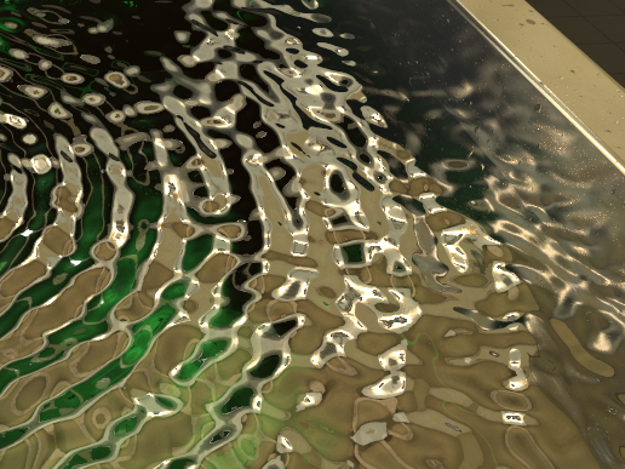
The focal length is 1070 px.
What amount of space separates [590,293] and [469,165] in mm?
210

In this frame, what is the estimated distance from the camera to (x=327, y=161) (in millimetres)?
1139

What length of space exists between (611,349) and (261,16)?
63 centimetres

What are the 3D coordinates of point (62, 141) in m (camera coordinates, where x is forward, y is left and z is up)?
(1.07, 0.25, 0.09)

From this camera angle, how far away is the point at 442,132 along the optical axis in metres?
1.23

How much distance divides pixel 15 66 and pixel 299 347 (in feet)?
1.64

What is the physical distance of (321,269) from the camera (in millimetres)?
996

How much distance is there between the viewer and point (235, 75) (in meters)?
1.25

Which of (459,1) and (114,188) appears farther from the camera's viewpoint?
(459,1)

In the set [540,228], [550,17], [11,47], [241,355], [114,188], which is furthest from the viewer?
[550,17]

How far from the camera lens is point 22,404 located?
2.62 feet

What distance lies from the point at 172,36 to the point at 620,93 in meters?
0.52

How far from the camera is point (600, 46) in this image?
9.83ft

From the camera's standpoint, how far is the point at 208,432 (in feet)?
2.68

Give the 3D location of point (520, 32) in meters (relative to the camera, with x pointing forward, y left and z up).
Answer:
(1.20, -0.23, 0.22)

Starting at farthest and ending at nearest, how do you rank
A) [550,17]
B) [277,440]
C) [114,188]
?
[550,17] > [114,188] > [277,440]

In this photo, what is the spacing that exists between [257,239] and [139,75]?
0.31m

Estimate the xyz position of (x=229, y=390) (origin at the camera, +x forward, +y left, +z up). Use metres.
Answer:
(0.85, 0.07, -0.12)

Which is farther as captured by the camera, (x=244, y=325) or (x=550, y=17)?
(x=550, y=17)

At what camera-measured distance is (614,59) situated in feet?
9.66

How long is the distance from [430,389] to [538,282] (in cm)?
19

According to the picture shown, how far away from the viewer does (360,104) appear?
1.24 metres

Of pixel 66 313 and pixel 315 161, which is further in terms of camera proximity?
pixel 315 161
